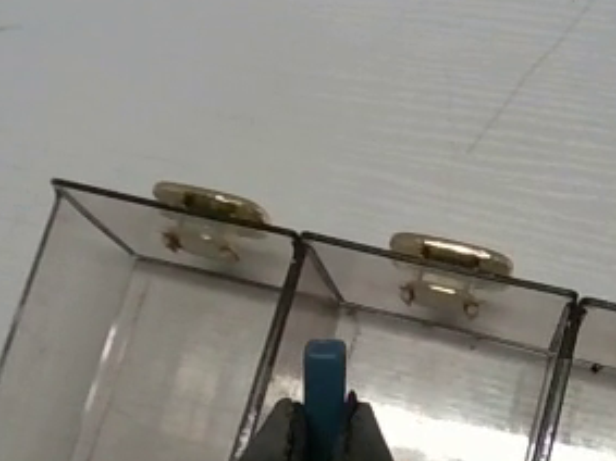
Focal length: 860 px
Looking at this photo, what's the depth of the spot at pixel (229,329)? Use centimeters. Answer in JSON.
=> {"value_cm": 30.7}
Looking at this photo, what's the depth of the spot at pixel (173,394)? Use centimeters. Answer in JSON.
=> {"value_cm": 30.2}
Looking at this photo, what's the depth of the spot at pixel (556,427)? Use centimeters. Answer in JSON.
=> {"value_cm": 27.4}
Looking at this photo, what's the depth of the spot at pixel (438,51)? Use centimeters. Answer in JSON.
=> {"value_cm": 33.1}
Looking at this photo, what's the depth of the spot at pixel (375,122)? Use centimeters. Answer in JSON.
=> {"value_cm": 32.5}
Looking at this photo, what's the depth of the spot at pixel (203,283)? Use centimeters. Answer in JSON.
=> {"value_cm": 31.5}
how far away is the spot at pixel (438,51) from the spot at pixel (173,394)
Use centimeters. Answer in JSON.
=> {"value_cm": 16.2}
How far would I have to move to get from the spot at pixel (375,122) to the spot at pixel (556,427) in a straight line? Use centimeters. Answer in JSON.
=> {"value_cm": 13.0}
